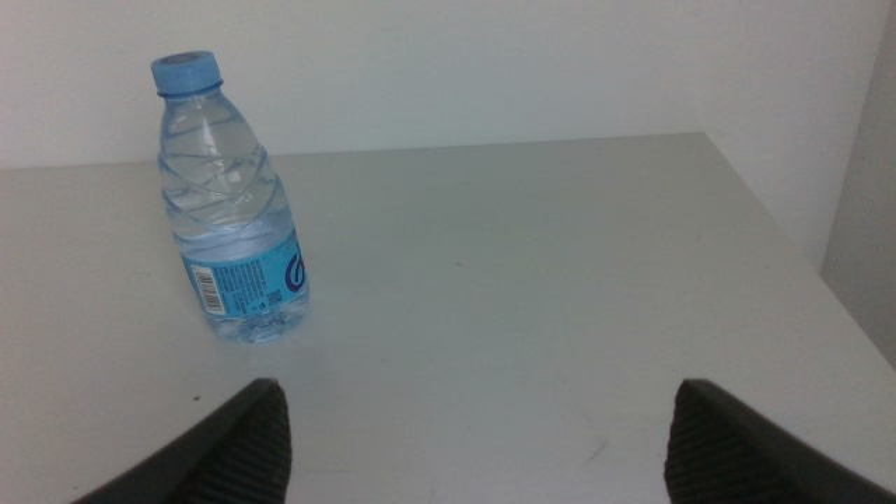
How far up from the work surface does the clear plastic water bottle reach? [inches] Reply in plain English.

As it sits, the clear plastic water bottle is 6.5 in tall.

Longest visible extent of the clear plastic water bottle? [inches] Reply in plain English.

The physical length of the clear plastic water bottle comes to roughly 6.6 in.

